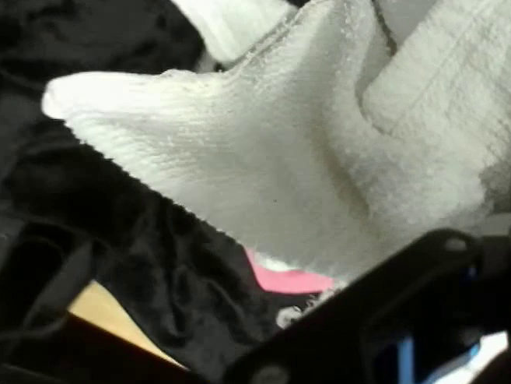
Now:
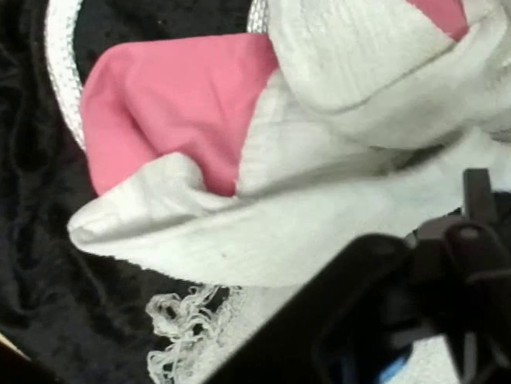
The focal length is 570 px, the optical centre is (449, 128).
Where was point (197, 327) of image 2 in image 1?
hidden
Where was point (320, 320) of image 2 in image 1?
on the gripper
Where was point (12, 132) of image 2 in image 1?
[160, 200]
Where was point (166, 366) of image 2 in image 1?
hidden
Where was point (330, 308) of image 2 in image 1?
on the gripper
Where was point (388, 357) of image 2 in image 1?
on the gripper
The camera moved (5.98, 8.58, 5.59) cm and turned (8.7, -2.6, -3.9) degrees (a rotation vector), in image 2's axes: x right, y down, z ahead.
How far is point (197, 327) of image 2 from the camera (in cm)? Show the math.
Same point in image 1: hidden, so can't triangulate
Estimated depth ≈ 34.6 cm
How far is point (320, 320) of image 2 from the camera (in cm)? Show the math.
Same point in image 1: it moves with the camera, so can't triangulate
Estimated depth ≈ 9.6 cm
